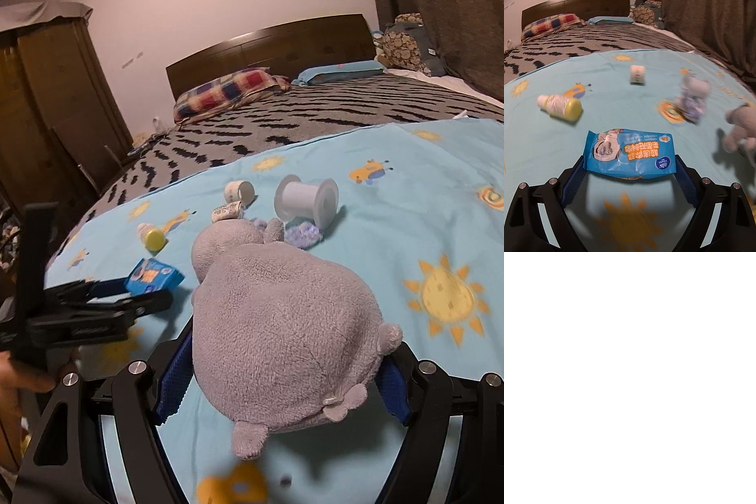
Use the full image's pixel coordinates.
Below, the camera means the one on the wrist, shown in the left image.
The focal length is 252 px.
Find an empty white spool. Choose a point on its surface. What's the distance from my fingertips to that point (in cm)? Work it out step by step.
Where the fingertips would meet: at (281, 323), depth ≈ 12.9 cm
Empty white spool: at (307, 200), depth ≈ 21.7 cm
Forward = object depth − fingertip depth = 21.7 − 12.9 = 8.8 cm
Right of the fingertips ≈ 2.3 cm
Down from the fingertips ≈ -8.4 cm
Distance = √(forward² + right² + down²) = √(8.8² + 2.3² + (-8.4)²) = 12.4 cm
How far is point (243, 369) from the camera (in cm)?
6.9
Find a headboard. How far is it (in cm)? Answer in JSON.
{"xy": [273, 46], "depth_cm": 127.7}
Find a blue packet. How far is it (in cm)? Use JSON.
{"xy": [154, 277], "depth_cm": 22.5}
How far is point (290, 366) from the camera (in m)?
0.07
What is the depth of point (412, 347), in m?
0.12
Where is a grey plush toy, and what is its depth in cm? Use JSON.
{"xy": [281, 333], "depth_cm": 7.2}
